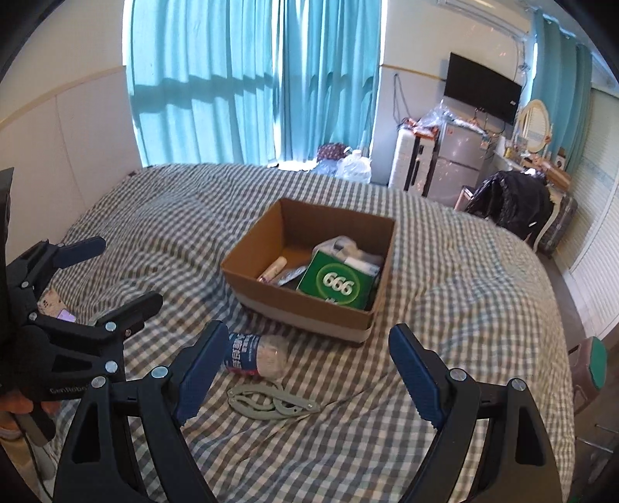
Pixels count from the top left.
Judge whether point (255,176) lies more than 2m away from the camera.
No
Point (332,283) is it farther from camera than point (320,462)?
Yes
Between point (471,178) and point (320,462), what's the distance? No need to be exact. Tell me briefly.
It comes to 2.04m.
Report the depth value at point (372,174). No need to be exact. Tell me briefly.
Somewhere near 2.15m.
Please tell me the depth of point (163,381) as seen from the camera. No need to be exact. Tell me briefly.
Point (163,381) sits about 0.06m away.
